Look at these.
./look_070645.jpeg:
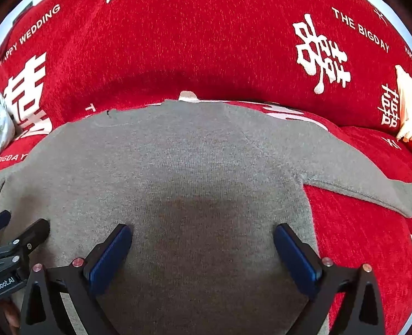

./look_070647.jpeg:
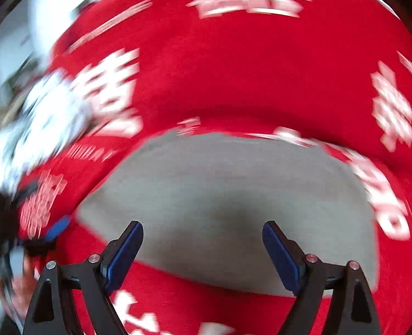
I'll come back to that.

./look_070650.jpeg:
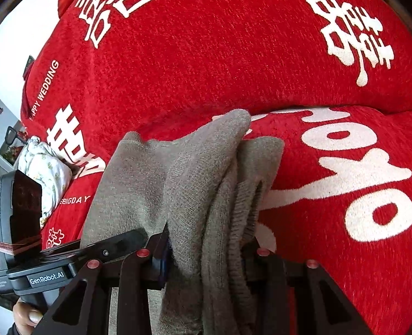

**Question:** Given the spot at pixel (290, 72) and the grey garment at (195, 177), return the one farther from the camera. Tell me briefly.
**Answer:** I think the spot at pixel (290, 72).

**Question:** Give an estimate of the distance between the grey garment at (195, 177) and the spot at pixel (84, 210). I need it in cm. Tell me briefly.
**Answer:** roughly 48.8 centimetres

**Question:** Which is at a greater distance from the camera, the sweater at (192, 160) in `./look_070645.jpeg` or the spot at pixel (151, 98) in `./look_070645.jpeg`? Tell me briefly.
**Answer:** The spot at pixel (151, 98) in `./look_070645.jpeg` sits farther back.

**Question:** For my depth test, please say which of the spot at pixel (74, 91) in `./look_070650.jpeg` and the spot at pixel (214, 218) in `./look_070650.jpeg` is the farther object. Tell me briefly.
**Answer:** The spot at pixel (74, 91) in `./look_070650.jpeg`, I'd say.

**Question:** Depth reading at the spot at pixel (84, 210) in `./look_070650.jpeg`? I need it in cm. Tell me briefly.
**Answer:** Roughly 40.1 centimetres.

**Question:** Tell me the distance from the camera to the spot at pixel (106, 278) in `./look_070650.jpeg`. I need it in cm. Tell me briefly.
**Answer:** Maybe 5.8 centimetres.

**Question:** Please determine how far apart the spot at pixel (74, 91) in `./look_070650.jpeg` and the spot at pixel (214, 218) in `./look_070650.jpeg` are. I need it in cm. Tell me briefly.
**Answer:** I'd say 55.0 centimetres.

